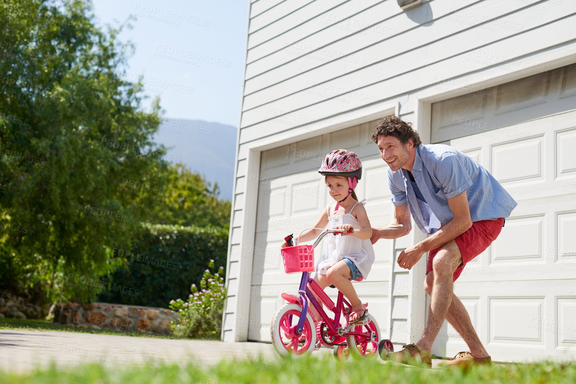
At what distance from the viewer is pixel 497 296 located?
13.1 feet

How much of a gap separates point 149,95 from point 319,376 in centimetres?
1083

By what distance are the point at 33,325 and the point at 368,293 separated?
4862 mm

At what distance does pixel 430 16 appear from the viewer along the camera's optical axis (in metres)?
4.70

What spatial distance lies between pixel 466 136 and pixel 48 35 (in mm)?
8160

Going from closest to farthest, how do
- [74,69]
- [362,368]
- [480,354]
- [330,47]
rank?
[362,368] < [480,354] < [330,47] < [74,69]

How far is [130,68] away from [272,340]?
9814 millimetres

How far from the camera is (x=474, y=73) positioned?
426 centimetres

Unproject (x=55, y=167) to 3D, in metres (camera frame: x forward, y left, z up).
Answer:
(8.12, 3.75, 0.40)

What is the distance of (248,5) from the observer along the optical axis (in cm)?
727

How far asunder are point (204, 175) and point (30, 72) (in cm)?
2825

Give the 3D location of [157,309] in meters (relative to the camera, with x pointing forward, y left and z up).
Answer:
(10.80, 2.80, -2.52)

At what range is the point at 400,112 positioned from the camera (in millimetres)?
4809

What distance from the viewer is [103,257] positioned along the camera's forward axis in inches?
368

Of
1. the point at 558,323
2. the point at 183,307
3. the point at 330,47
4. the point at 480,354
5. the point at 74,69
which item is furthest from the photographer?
the point at 74,69

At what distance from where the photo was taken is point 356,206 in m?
3.54

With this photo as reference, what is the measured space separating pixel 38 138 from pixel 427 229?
743 cm

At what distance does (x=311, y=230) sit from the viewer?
3.71 metres

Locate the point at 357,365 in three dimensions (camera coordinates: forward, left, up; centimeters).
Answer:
(193, -27, -66)

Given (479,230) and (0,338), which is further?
(0,338)

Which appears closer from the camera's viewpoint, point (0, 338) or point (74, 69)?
point (0, 338)

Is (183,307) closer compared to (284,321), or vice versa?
(284,321)

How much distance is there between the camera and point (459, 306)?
2963 mm
